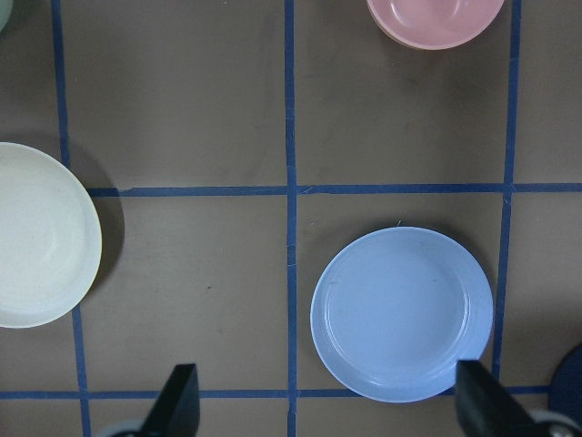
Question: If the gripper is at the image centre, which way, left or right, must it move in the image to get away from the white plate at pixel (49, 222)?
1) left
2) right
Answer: 2) right

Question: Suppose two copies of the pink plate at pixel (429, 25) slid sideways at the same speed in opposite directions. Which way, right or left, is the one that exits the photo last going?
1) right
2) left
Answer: 2) left

